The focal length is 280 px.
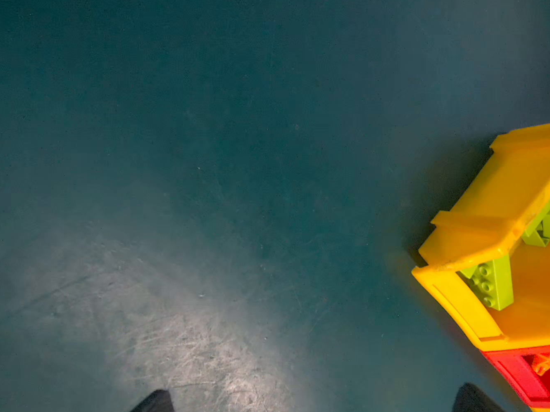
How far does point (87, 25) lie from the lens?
183 millimetres

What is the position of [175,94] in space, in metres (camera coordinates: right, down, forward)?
(-0.062, -0.065, 0.195)

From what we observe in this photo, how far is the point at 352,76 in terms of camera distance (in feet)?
0.710

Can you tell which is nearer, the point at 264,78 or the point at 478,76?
the point at 264,78

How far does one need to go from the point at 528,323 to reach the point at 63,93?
1.177ft

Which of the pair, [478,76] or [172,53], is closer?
[172,53]

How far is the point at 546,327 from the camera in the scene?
0.183 meters

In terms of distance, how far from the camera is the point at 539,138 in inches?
7.73

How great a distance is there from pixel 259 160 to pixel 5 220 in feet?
0.495

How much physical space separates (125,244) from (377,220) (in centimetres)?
19.1

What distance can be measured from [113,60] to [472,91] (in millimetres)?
278

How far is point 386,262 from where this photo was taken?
23.8 centimetres

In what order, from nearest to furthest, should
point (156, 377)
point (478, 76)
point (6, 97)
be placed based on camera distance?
point (6, 97), point (156, 377), point (478, 76)

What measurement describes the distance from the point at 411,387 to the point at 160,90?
1.086 ft

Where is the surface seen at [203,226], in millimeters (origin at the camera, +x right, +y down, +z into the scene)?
(-49, 15, 204)

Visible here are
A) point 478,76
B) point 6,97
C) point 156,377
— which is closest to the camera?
point 6,97

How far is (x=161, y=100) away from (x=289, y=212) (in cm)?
10.8

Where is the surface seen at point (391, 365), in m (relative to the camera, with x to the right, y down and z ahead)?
(0.117, 0.149, 0.251)

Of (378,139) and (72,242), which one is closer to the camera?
(72,242)

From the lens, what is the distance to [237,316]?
8.46 inches

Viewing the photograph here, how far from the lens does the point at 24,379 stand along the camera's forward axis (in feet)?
0.627

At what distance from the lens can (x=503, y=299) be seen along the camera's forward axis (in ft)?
0.696

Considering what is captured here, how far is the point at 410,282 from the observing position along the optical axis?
0.246m
